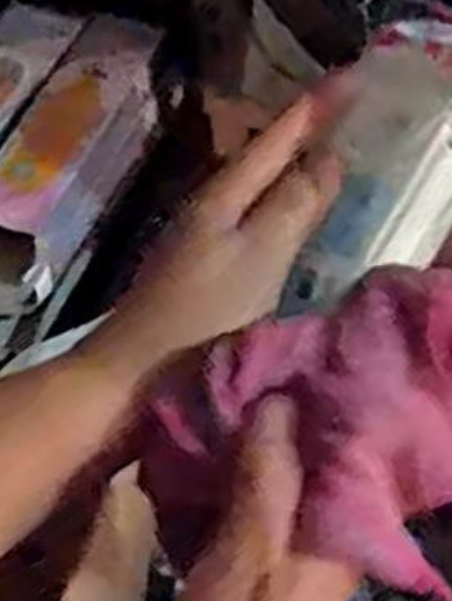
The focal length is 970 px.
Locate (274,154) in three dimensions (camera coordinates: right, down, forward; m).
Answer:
(0.019, -0.054, 0.380)

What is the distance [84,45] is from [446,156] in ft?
1.452

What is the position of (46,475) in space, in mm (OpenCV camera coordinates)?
(-62, 61, 336)

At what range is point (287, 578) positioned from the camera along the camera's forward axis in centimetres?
29.8

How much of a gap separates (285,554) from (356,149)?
0.163 meters

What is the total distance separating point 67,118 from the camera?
68.2 centimetres

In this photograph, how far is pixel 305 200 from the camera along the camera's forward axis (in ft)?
1.227

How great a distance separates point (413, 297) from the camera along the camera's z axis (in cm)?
32.3

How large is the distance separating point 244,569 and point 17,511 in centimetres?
8.8

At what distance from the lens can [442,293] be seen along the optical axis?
12.87 inches

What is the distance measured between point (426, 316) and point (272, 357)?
54 millimetres

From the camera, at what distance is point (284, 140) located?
38.1 centimetres

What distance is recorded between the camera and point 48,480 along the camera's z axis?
1.105ft

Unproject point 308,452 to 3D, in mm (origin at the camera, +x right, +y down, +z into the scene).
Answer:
(26, 48, 302)

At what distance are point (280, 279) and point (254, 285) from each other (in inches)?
0.53

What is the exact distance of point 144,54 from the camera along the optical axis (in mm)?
732

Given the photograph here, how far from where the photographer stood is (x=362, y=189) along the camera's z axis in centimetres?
37.1
